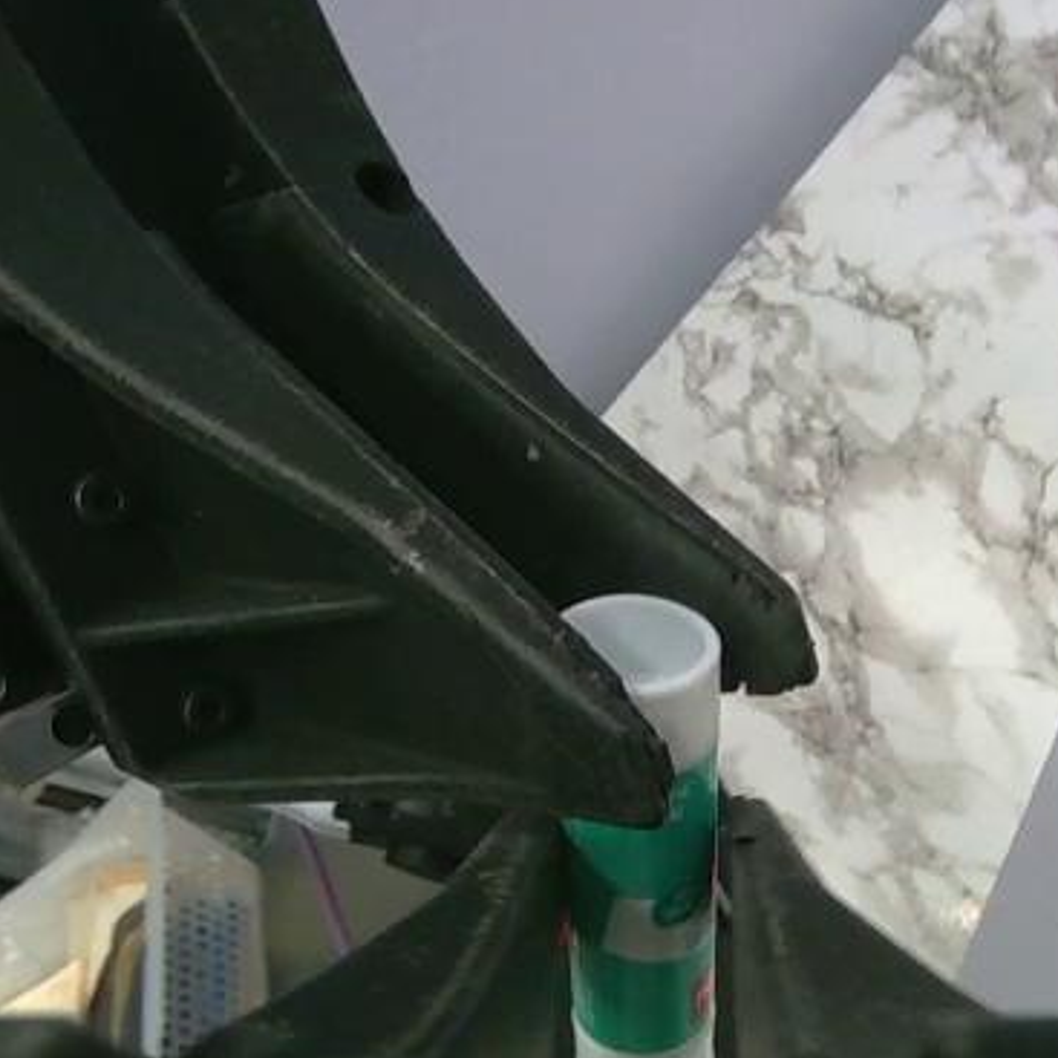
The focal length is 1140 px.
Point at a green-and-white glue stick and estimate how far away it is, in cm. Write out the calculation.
Location: (644, 921)
Edges: (578, 873), (710, 873)
Size in pixels = 710 - 578 = 132 px
Actual size ≈ 1.6 cm
Distance = focal length · actual size / size in pixels = 1140 · 1.6 / 132 = 13.8 cm
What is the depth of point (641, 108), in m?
0.666
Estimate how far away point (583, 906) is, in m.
0.140
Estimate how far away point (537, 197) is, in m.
0.674
